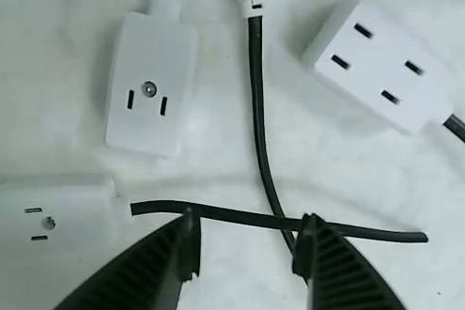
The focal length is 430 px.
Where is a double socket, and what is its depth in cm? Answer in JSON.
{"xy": [384, 63], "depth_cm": 14.6}
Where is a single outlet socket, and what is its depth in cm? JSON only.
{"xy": [149, 82], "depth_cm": 15.2}
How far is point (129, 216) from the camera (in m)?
0.18
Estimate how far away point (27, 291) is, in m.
0.21
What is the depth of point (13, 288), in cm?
20.7
